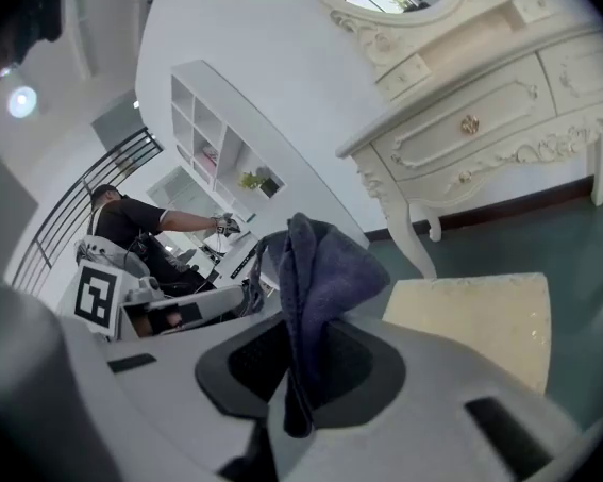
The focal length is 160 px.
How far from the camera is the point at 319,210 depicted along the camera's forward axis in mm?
994

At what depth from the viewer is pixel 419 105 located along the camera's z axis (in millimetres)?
184

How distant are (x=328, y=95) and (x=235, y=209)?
54.97 inches

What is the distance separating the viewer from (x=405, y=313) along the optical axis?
30.7 cm

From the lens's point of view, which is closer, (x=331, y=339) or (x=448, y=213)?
(x=331, y=339)

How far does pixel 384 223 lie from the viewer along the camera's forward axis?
1027 millimetres

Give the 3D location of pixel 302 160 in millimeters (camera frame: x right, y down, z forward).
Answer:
(7, -534, 977)

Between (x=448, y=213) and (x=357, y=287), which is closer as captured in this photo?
(x=357, y=287)

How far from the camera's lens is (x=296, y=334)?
0.279 ft

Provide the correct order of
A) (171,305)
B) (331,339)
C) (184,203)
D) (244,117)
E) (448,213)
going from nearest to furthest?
(331,339), (171,305), (448,213), (244,117), (184,203)

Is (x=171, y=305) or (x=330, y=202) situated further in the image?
(x=330, y=202)

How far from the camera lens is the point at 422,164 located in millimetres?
266

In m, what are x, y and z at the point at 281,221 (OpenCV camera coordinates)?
(-0.108, -0.102, 0.842)

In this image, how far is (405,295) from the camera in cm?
33.7

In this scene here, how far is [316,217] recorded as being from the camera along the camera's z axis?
0.97m

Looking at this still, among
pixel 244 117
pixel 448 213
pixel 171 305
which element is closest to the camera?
pixel 171 305

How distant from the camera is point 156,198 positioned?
8.210 feet

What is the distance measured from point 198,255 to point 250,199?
1065 millimetres

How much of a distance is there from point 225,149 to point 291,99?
0.60m

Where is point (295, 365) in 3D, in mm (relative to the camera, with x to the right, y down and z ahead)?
(-4, 78, 87)

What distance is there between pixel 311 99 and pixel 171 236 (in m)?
2.86

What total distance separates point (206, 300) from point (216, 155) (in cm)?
151.6

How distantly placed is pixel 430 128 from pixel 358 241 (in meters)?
1.00
